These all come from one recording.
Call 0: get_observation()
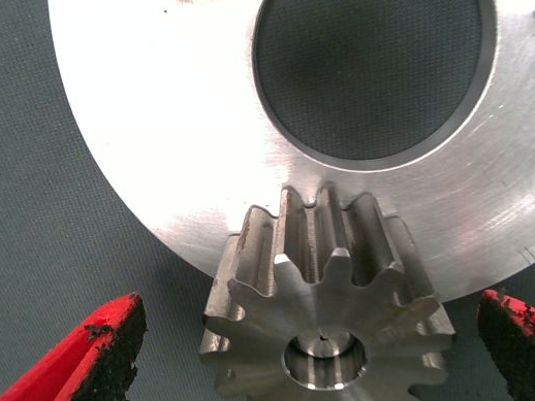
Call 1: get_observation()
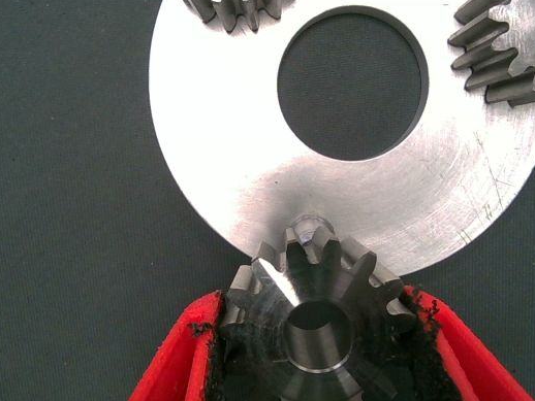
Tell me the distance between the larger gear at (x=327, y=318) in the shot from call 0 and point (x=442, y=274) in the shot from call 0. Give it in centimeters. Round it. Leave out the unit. 5
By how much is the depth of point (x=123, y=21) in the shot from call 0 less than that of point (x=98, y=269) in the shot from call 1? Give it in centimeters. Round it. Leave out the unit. 7
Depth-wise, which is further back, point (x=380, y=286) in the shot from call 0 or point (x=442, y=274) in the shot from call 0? point (x=442, y=274) in the shot from call 0
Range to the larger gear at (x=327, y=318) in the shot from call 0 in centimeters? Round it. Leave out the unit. 8
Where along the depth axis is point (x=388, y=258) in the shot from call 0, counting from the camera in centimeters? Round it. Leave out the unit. 7
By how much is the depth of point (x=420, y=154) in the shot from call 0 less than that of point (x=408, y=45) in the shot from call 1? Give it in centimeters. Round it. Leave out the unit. 4
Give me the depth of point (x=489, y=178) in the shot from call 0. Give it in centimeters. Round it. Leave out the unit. 9
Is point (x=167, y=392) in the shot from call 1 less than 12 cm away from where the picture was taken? Yes
